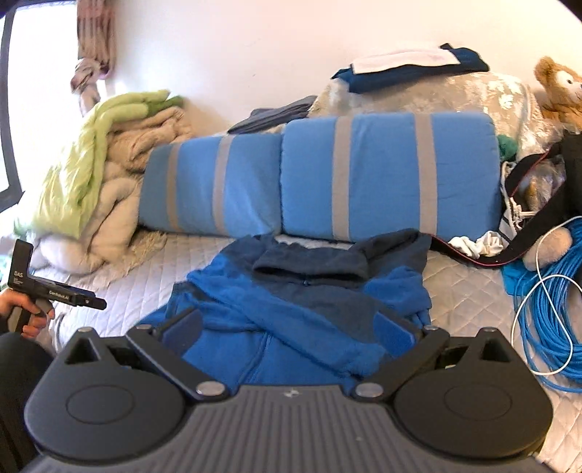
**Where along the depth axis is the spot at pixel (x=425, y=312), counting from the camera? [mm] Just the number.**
375

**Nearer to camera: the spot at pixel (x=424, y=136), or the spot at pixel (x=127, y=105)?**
spot at pixel (x=424, y=136)

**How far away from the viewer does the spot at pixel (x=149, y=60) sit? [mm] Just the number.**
1078

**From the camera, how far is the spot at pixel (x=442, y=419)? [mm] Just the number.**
41

